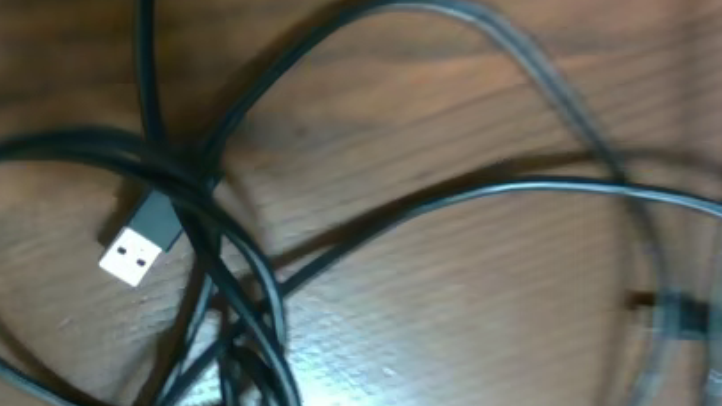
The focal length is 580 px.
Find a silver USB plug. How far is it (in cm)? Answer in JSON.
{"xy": [137, 255], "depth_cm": 15.8}
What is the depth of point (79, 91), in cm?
14.8
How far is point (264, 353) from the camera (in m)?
0.154
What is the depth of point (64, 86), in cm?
14.7
